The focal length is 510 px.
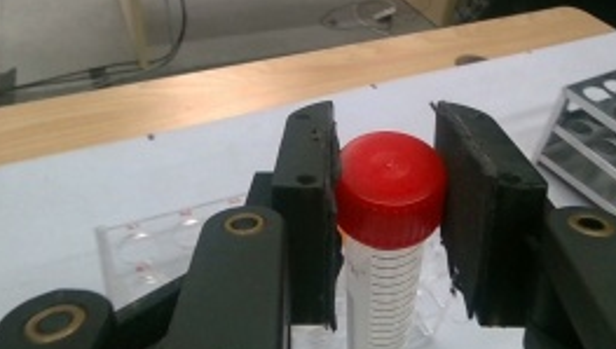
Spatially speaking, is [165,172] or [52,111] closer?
[165,172]

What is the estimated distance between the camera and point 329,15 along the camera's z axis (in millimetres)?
1977

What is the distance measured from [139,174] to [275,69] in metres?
0.198

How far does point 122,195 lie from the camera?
348 millimetres

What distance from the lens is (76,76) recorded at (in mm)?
1599

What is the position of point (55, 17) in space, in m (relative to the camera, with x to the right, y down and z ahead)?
(-0.923, -0.575, 1.859)

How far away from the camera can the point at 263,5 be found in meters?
1.996

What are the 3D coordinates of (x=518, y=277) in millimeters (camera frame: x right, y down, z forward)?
(34, 16, 81)

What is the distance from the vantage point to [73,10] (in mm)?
1907

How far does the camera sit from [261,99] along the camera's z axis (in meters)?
0.467

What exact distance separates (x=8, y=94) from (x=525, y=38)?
4.794 feet

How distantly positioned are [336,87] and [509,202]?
0.422 meters

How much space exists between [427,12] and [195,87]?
1.663 metres

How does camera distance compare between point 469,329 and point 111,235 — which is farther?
point 111,235

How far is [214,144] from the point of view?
0.391 metres

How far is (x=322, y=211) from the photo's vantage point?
78mm

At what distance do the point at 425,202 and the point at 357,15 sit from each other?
2013mm

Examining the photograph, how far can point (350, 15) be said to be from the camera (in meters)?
1.989

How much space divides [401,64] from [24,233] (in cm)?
37.4

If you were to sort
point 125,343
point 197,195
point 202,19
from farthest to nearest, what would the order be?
point 202,19
point 197,195
point 125,343

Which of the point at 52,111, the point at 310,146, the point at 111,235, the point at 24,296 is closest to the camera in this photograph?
the point at 310,146

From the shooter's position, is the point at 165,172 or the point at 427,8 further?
the point at 427,8

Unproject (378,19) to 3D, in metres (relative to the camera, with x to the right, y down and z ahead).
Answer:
(0.279, -0.613, 1.969)
